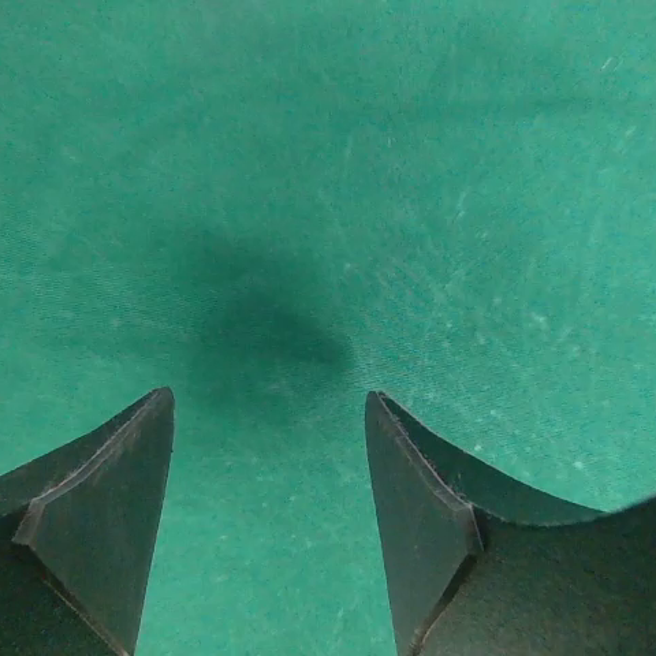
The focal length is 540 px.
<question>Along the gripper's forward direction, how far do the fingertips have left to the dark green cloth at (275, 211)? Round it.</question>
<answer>2 inches</answer>
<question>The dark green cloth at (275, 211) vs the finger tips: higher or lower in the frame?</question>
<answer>higher</answer>
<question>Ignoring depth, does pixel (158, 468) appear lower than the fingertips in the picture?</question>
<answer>yes</answer>
